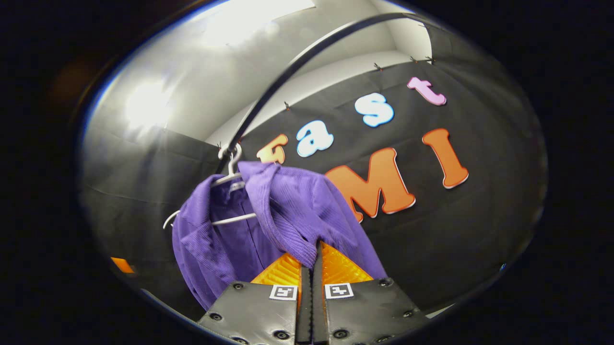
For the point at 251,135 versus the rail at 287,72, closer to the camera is the rail at 287,72.
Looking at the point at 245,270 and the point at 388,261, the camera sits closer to the point at 245,270.
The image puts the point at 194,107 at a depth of 1.694 metres.
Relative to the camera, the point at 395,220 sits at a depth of 0.602 metres.
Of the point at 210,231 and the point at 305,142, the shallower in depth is the point at 210,231.
